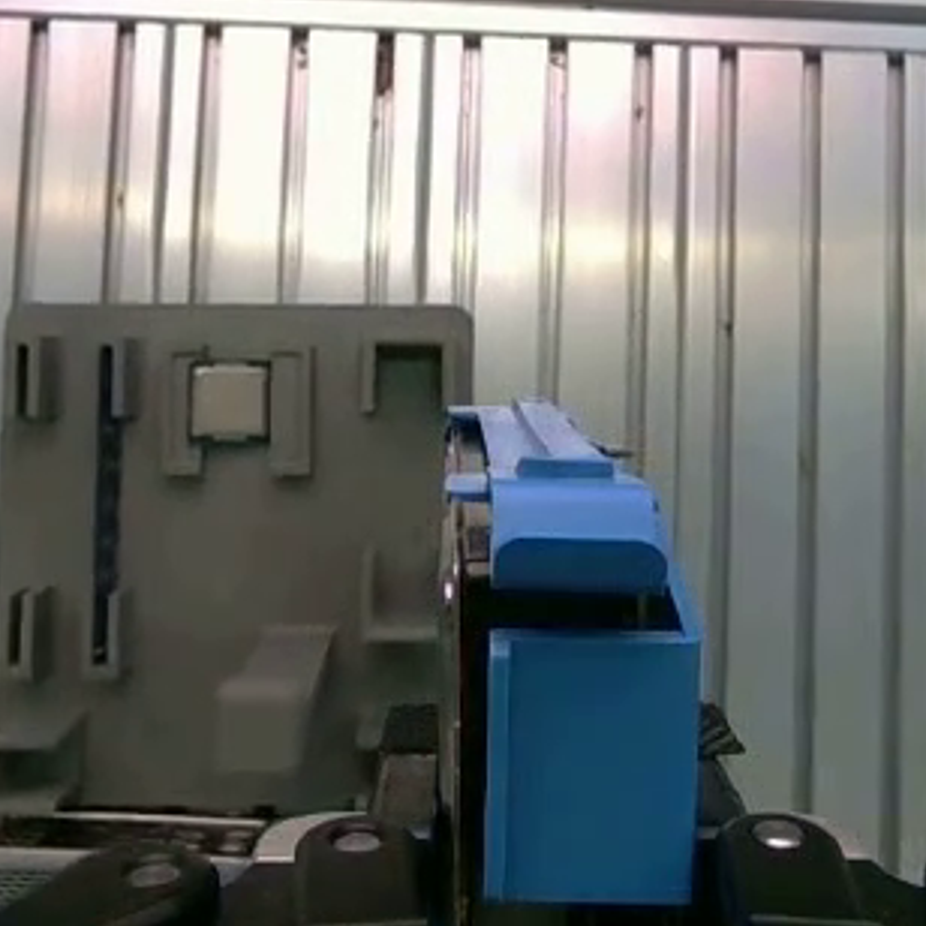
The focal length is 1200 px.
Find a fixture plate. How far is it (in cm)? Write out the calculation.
Position in the image: (236, 527)
Endpoints: (224, 813), (236, 308)
Size in pixels = √((236 - 224)² + (813 - 308)²) = 505 px
Actual size ≈ 22.0 cm
Depth = focal length × actual size / size in pixels = 1200 × 22.0 / 505 = 52.3 cm
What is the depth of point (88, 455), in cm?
52.4
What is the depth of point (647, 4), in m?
0.56
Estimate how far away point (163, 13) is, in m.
0.55
